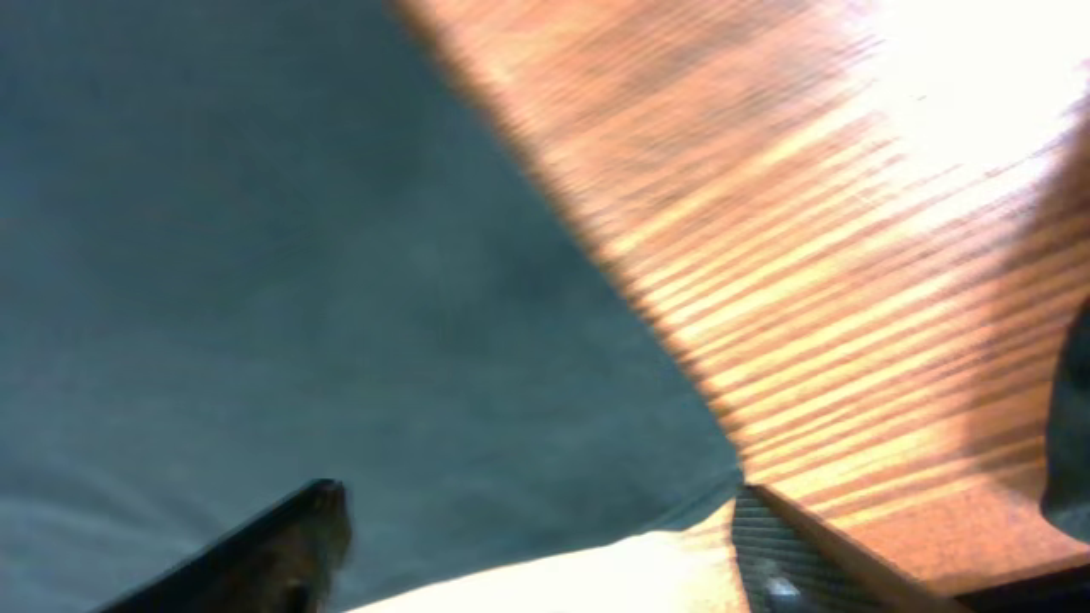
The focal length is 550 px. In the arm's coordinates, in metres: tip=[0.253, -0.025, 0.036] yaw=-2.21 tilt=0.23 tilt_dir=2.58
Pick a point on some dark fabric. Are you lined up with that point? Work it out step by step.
Dark fabric: pixel (309, 303)
Where the gripper would land: (537, 324)
Gap right in the image ≈ -0.053 m
Gap up in the image ≈ 0.006 m
Image right, in the arm's axes = (cos(yaw), sin(yaw)) = (cos(-2.21), sin(-2.21)) = (-0.597, -0.803)
Image up, in the arm's axes = (-sin(yaw), cos(yaw)) = (0.803, -0.597)
Move = gap right × image right + gap up × image up = -0.053 × (-0.597, -0.803) + 0.006 × (0.803, -0.597) = (0.036, 0.039) m
Target = tip + move = (0.253, -0.025) + (0.036, 0.039) = (0.289, 0.014) m
Length of the move = √(0.036² + 0.039²) = 0.053 m
Lined up (within 0.02 m)? 0.053 ≥ 0.02, so no
